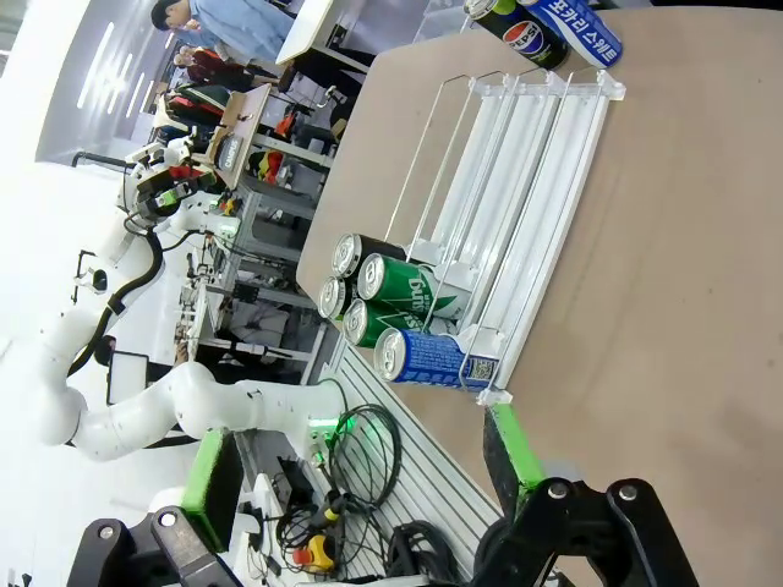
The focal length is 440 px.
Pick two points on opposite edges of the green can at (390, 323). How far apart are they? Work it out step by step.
Actual span ≈ 13.8 cm
Endpoints: (343, 323), (454, 323)
Span in the image = 454 - 343 = 111 px
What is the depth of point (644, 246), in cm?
36.6
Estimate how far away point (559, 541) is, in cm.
8.3
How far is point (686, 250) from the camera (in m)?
0.33
